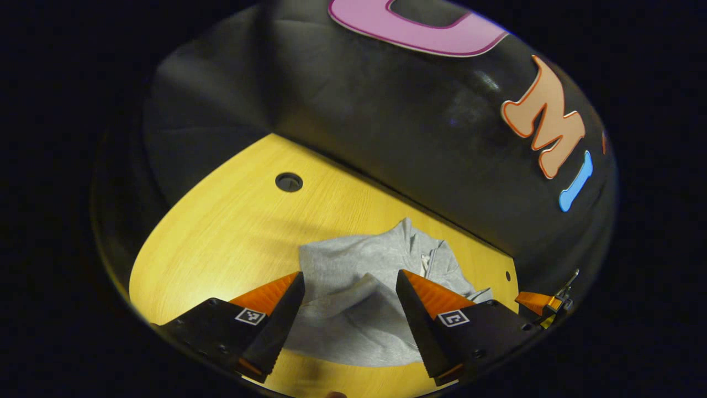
The booth wall at column 386, row 138 or the yellow worktop at column 221, row 237, which one's closer? Answer: yellow worktop
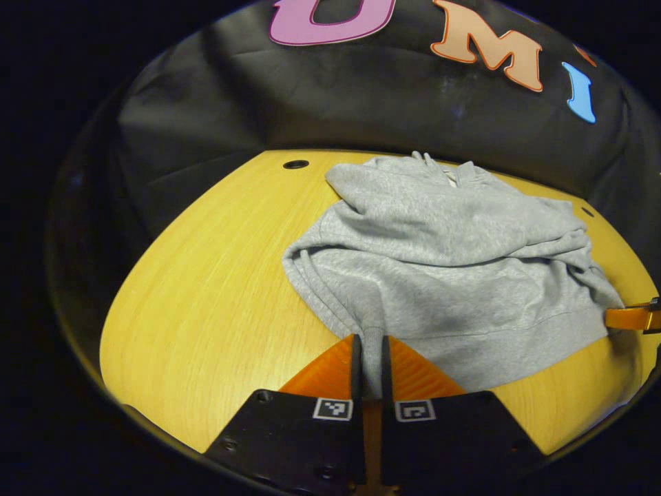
The wall at column 346, row 104 or the sweatshirt at column 456, row 268, which one's closer? Answer: sweatshirt
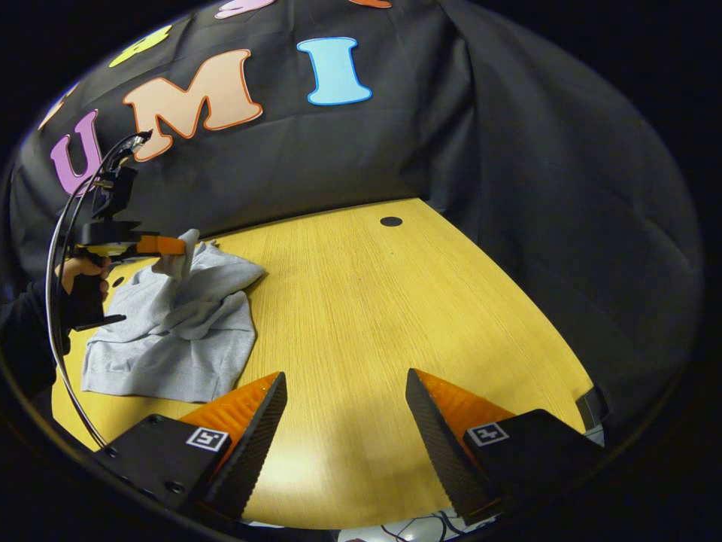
The yellow wooden counter at column 375, row 316 or point column 320, row 247, which one's closer? Answer: yellow wooden counter at column 375, row 316
